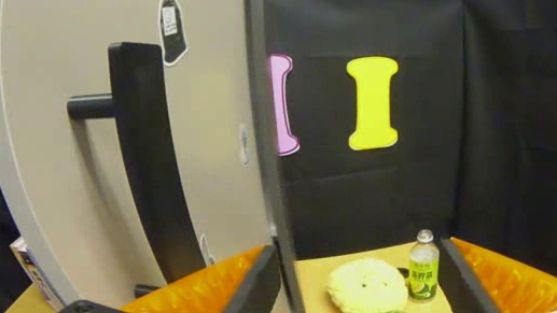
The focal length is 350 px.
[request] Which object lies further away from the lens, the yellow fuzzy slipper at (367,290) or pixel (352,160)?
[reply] pixel (352,160)
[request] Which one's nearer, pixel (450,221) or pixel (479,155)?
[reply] pixel (479,155)
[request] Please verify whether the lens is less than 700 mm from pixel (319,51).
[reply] no
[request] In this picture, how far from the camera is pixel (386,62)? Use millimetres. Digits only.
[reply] 947
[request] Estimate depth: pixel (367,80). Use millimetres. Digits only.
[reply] 958
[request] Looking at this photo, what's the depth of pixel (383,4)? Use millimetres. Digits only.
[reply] 894
